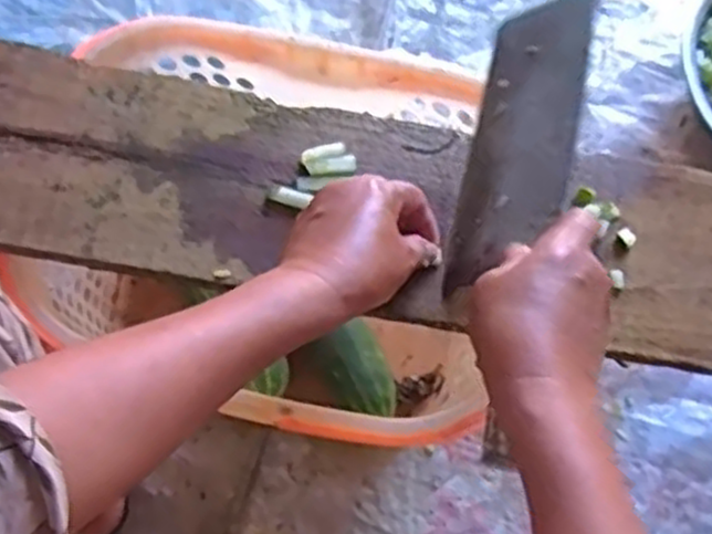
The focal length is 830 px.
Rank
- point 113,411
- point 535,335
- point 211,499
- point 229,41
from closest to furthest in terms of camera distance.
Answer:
point 113,411 → point 535,335 → point 229,41 → point 211,499

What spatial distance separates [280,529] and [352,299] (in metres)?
0.365

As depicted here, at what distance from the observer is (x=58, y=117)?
594 millimetres

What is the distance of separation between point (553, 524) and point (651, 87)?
0.667 metres

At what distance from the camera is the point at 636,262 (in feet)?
1.897

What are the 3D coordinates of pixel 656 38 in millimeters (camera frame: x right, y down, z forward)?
(321, -247, 948)

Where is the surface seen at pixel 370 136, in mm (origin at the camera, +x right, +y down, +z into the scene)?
(10, -93, 600)

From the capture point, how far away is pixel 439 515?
768 millimetres

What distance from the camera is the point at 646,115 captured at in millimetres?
930

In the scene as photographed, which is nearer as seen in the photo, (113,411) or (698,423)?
(113,411)

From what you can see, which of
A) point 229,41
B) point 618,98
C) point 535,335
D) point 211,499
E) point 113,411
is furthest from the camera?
point 618,98

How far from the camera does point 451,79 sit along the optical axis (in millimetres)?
671

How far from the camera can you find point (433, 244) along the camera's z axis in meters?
0.556

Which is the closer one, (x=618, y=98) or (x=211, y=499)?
(x=211, y=499)

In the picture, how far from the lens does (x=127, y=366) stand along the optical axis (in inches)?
14.37

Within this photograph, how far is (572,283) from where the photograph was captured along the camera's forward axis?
452 millimetres

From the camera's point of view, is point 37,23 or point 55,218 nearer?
point 55,218

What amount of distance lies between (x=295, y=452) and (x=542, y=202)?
1.187ft

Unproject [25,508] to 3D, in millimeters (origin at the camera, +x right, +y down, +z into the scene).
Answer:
(-130, 96, 313)

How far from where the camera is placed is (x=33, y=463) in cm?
31.1

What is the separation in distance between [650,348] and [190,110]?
0.353 m

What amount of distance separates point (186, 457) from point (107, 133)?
1.094ft

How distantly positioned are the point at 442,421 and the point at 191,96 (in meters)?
0.293
